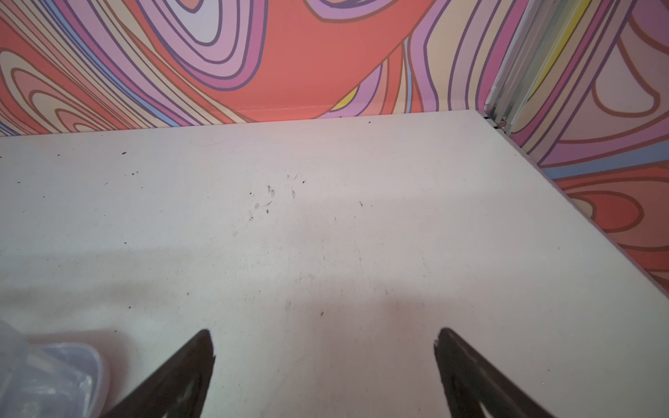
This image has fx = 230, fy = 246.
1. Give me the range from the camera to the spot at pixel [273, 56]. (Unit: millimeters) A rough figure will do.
346 mm
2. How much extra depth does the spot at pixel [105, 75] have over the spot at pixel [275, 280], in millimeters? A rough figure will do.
173 mm
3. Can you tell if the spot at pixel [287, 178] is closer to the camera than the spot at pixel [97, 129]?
Yes
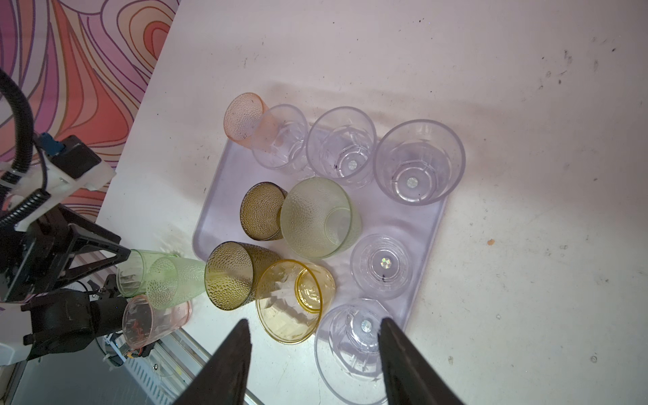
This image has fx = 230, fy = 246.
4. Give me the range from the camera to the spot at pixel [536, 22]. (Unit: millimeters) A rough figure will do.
283 mm
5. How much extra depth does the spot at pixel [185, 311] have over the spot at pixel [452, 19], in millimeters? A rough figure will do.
82 mm
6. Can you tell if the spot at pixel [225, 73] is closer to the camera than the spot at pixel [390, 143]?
No
